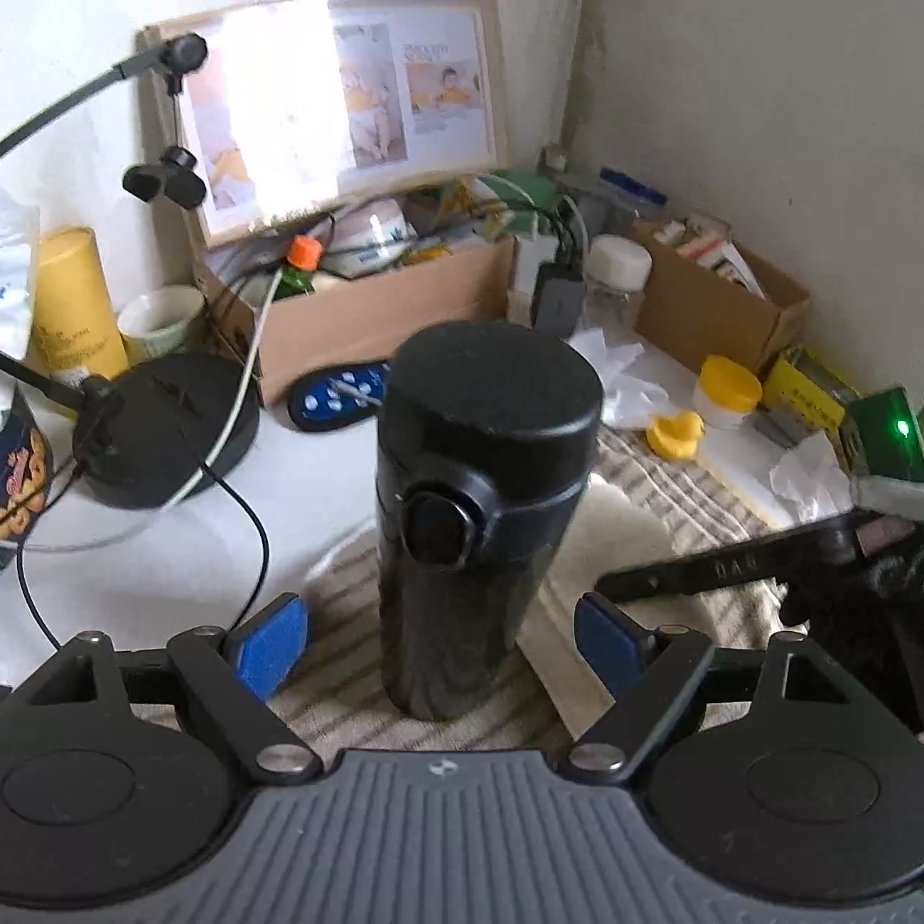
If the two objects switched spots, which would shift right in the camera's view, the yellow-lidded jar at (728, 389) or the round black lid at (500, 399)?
the round black lid

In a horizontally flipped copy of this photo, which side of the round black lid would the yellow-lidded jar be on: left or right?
left

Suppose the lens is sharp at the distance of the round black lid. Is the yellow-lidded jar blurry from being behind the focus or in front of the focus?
behind the focus

